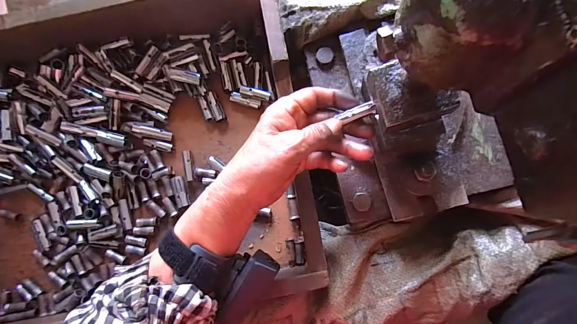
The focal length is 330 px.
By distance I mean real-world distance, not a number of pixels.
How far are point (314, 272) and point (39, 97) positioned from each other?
0.371 meters

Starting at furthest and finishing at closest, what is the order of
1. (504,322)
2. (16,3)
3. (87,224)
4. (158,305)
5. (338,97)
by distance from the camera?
(16,3) > (87,224) > (504,322) > (338,97) > (158,305)

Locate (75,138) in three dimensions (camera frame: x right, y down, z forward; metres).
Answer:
(-0.249, -0.027, 0.384)

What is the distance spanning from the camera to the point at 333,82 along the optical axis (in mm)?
371

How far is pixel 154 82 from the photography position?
15.86 inches

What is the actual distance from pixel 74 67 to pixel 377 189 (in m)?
0.373

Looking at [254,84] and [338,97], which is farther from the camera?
[254,84]

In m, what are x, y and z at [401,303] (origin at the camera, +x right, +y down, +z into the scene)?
(0.120, 0.150, 0.344)

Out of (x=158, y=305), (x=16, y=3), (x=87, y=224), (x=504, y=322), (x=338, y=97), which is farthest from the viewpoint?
(x=16, y=3)

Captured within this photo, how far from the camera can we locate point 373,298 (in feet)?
1.169

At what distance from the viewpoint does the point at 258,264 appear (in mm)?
291

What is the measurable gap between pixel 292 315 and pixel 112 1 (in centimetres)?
38.6

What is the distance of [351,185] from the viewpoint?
35.5cm

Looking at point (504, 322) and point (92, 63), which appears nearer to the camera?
point (504, 322)

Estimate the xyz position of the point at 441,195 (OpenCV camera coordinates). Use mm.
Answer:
(151, 34, 324)

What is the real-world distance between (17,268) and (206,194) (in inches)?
12.15

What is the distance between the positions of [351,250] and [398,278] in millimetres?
57

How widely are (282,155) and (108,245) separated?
261 mm

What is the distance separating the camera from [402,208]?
32.7 cm

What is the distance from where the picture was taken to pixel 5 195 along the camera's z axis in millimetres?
403

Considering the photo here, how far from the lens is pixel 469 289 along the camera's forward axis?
344 mm

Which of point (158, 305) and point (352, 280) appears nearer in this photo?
point (158, 305)

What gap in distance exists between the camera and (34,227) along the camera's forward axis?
389mm
